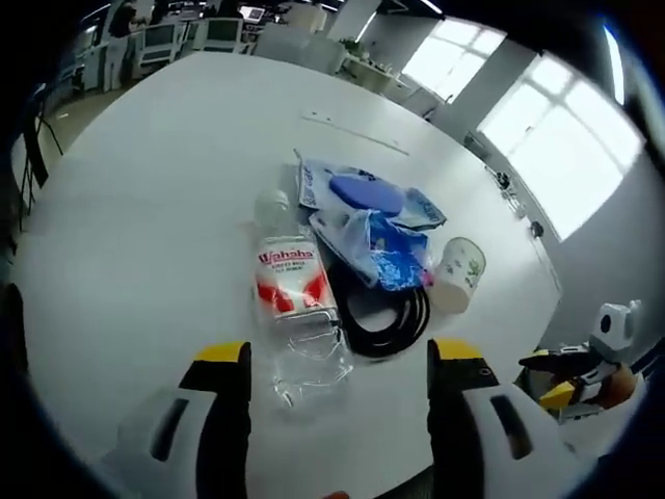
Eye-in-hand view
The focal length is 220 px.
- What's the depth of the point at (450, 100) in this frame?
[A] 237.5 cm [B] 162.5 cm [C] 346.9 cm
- [A]
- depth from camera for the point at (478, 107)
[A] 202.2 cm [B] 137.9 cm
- [A]
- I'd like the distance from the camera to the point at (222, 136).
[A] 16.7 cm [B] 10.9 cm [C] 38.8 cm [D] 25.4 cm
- [D]
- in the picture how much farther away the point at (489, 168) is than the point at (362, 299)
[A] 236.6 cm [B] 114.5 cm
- [B]
